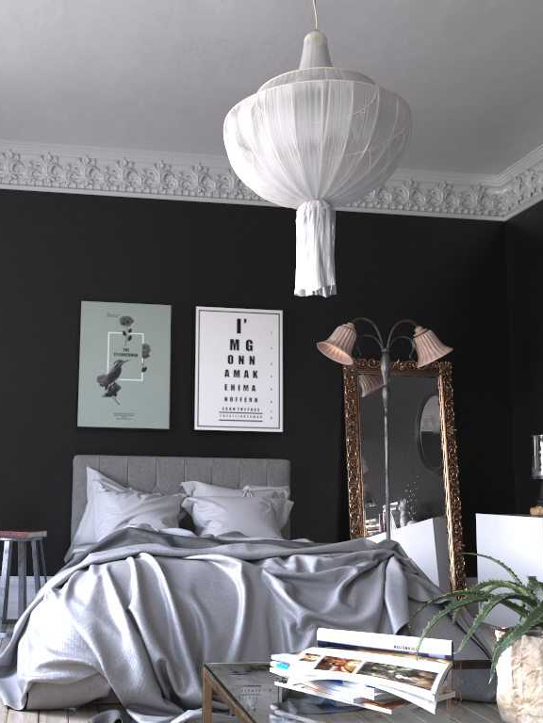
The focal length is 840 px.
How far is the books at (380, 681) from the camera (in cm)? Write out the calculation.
Edge pixels: (287, 670), (442, 689)
True size ≈ 36.5 cm
Apparent size = √((442 - 287)² + (689 - 670)²) = 156 px
Depth = focal length × true size / apparent size = 840 × 36.5 / 156 = 196.5 cm
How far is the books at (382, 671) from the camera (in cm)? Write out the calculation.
Edge pixels: (288, 678), (453, 692)
True size ≈ 37.8 cm
Apparent size = √((453 - 288)² + (692 - 678)²) = 166 px
Depth = focal length × true size / apparent size = 840 × 37.8 / 166 = 191.3 cm
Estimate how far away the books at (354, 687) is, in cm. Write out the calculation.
Edge pixels: (280, 679), (434, 701)
True size ≈ 36.7 cm
Apparent size = √((434 - 280)² + (701 - 679)²) = 156 px
Depth = focal length × true size / apparent size = 840 × 36.7 / 156 = 197.6 cm
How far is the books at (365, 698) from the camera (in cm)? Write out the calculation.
Edge pixels: (280, 678), (434, 711)
True size ≈ 36.4 cm
Apparent size = √((434 - 280)² + (711 - 678)²) = 157 px
Depth = focal length × true size / apparent size = 840 × 36.4 / 157 = 194.8 cm
